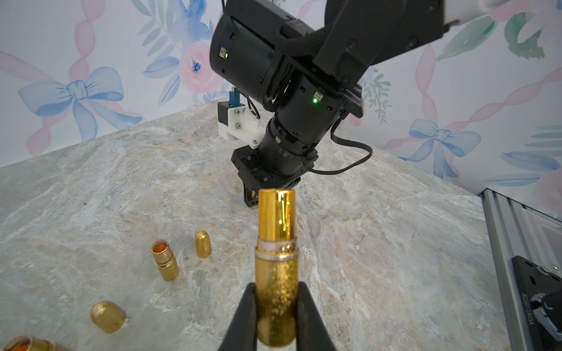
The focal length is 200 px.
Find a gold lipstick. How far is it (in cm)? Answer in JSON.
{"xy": [276, 247], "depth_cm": 7.4}
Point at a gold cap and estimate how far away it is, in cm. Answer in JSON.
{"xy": [108, 316], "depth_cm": 18.2}
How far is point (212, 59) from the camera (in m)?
0.175
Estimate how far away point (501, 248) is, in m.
0.356
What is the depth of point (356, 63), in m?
0.140
